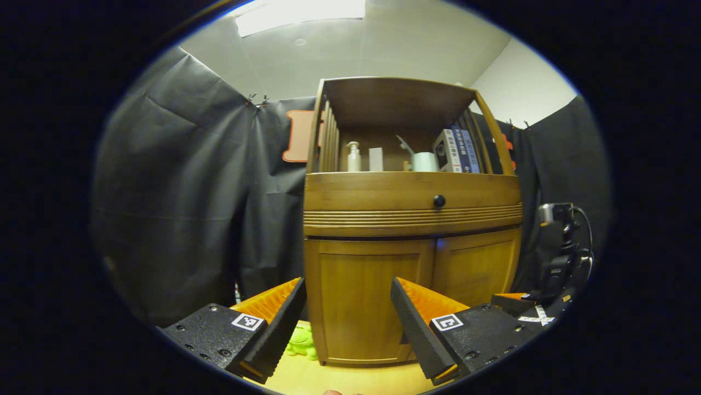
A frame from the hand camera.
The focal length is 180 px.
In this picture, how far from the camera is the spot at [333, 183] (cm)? roughly 35.5 cm
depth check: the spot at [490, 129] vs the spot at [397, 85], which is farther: the spot at [397, 85]
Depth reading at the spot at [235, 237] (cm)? roughly 54.0 cm
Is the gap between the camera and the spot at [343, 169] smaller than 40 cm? no
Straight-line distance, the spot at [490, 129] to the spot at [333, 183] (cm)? roughly 52.4 cm
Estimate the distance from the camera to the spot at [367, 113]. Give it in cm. roughly 65.4 cm
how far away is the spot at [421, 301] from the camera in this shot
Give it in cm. roughly 9.9 cm
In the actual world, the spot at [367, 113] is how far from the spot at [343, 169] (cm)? roughly 29.2 cm
